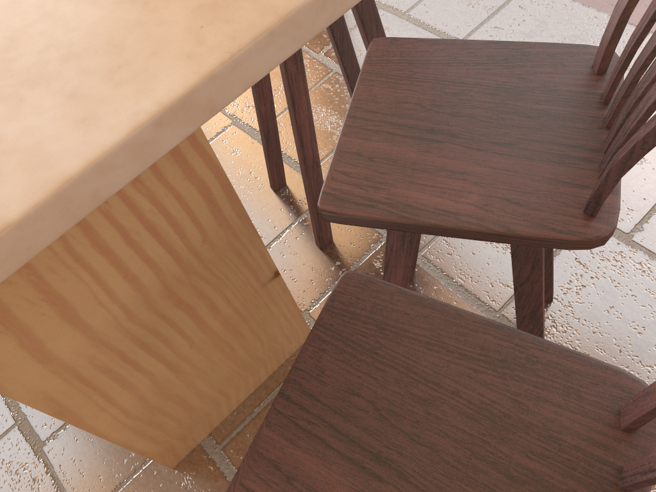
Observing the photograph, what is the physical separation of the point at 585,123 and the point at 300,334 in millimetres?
1012

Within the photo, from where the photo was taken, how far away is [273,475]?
2.22ft

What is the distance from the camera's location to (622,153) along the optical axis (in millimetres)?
659

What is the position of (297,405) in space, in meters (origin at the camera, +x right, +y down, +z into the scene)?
(-0.04, 0.20, 0.71)

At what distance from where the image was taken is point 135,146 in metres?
0.44

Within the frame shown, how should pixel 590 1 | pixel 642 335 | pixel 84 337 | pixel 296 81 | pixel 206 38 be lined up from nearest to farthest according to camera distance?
1. pixel 206 38
2. pixel 84 337
3. pixel 296 81
4. pixel 642 335
5. pixel 590 1

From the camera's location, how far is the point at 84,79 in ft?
1.58

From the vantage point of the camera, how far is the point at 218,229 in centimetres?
112

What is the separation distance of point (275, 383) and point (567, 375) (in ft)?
3.57

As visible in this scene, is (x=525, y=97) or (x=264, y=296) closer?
(x=525, y=97)

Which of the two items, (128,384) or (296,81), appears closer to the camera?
(128,384)

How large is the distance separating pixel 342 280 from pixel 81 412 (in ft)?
2.27

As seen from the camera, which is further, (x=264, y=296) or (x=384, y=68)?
(x=264, y=296)

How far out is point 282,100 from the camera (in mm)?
2233

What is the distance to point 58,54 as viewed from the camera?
1.66 feet

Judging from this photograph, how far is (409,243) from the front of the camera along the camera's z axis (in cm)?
103

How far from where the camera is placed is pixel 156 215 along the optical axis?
984 mm

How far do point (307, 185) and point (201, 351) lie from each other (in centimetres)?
56

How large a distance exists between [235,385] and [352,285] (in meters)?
0.87

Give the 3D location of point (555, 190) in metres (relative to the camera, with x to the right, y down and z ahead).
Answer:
(0.32, -0.08, 0.81)

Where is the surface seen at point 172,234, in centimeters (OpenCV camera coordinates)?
(-28, -2, 104)

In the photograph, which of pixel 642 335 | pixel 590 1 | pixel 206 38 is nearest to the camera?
pixel 206 38

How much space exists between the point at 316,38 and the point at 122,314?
1.69 metres
